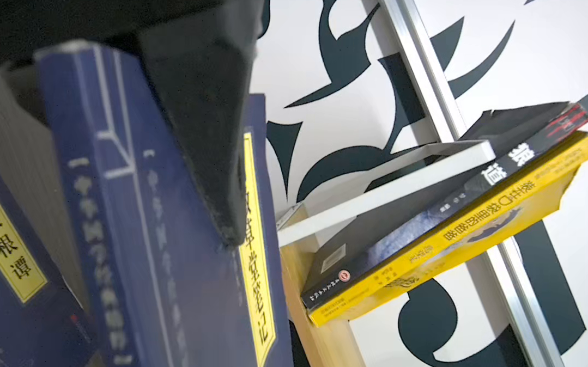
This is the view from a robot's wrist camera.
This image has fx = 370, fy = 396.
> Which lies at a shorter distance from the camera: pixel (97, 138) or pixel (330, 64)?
I'd say pixel (97, 138).
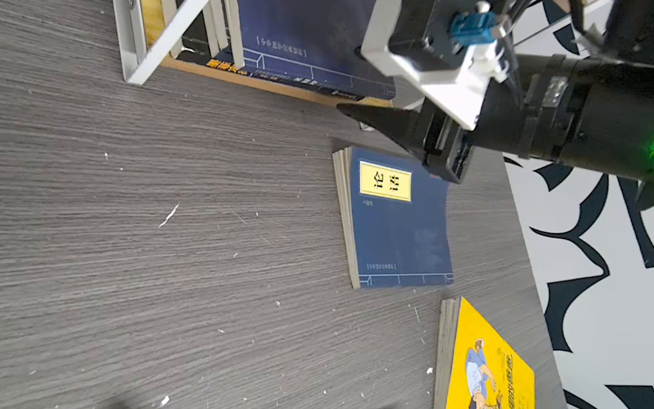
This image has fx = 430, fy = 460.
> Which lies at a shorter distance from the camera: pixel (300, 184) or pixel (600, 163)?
I'd say pixel (600, 163).
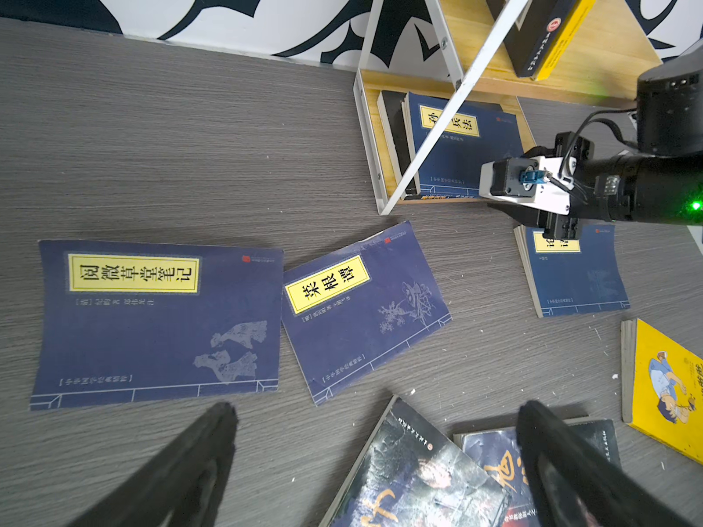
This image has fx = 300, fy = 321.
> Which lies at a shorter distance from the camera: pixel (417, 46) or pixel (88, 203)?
I'd say pixel (88, 203).
